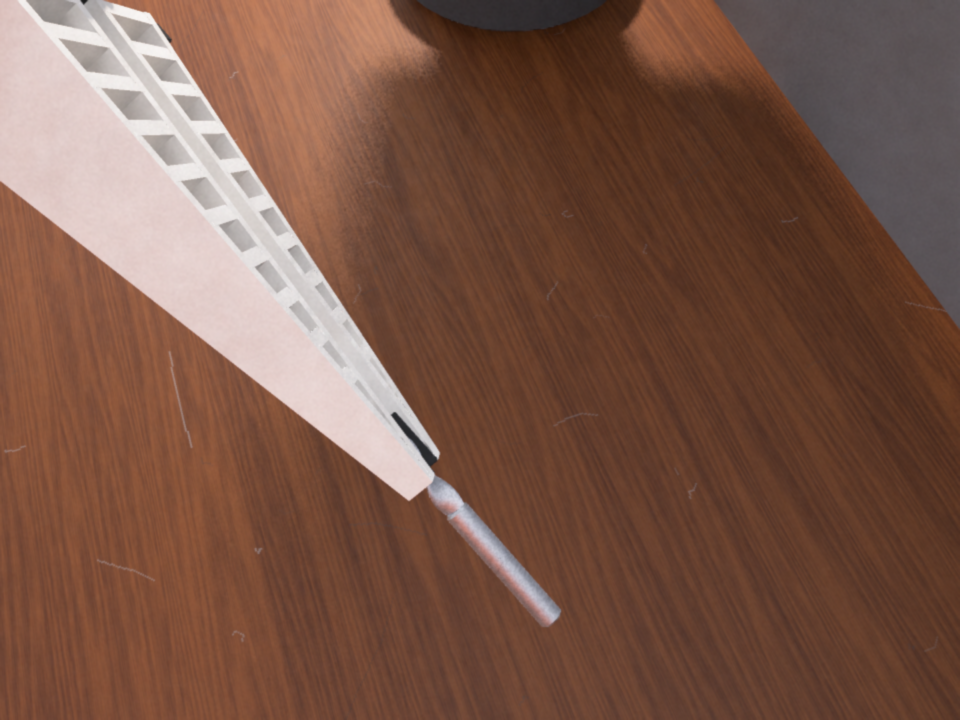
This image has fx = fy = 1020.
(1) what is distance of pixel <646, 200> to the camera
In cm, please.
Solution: Around 50.3 centimeters
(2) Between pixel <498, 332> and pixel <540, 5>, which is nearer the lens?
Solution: Pixel <498, 332>
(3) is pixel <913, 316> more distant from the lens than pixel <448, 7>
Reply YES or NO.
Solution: NO
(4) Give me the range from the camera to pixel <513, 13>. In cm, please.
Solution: Around 55.6 centimeters
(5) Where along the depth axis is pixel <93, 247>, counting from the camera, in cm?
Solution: Around 18.1 centimeters
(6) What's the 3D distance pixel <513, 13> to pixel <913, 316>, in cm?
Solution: Around 26.3 centimeters
